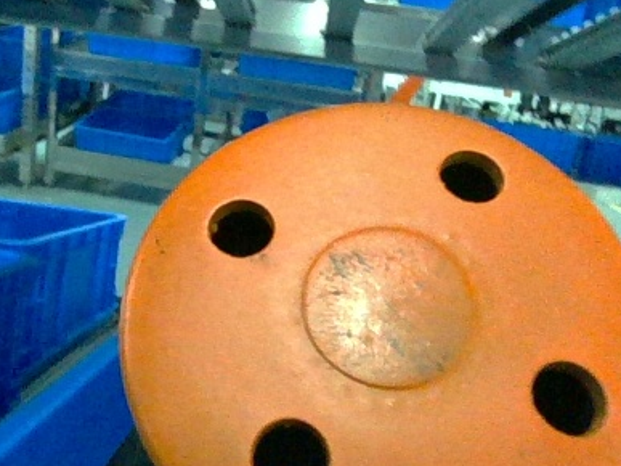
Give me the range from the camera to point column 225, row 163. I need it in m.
Close to 0.067 m.

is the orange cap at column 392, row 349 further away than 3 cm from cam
Yes

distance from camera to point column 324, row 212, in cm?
Around 6.5 cm.

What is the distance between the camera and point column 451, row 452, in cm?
Somewhere near 6.4 cm.

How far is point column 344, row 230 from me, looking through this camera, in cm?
6.5 cm.

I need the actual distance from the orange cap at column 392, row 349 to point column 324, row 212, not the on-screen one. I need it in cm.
1.5 cm

